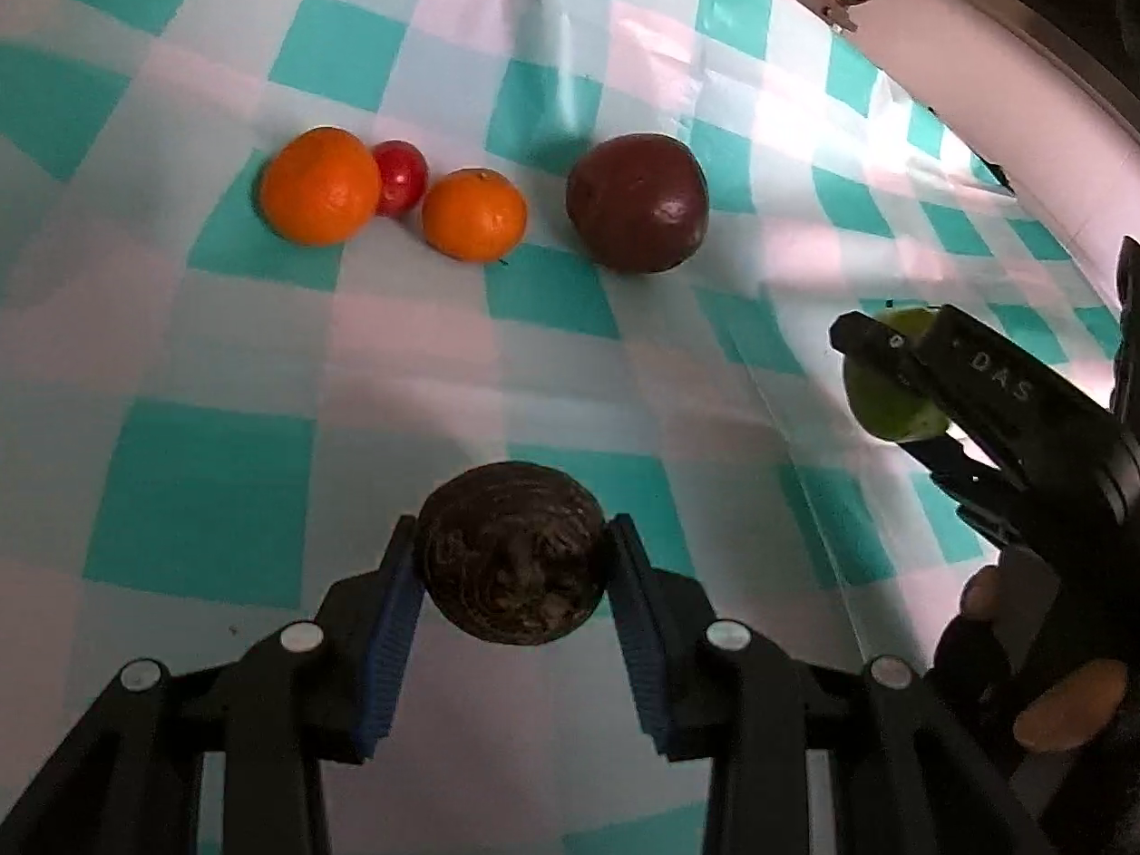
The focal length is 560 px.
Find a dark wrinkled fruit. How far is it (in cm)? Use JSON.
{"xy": [508, 540], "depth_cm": 10.1}
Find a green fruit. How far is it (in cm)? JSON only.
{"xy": [891, 413], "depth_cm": 18.4}
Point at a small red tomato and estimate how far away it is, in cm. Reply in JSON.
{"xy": [402, 163], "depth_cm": 20.8}
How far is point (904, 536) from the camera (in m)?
0.20
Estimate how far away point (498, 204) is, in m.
0.21
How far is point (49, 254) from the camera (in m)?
0.12
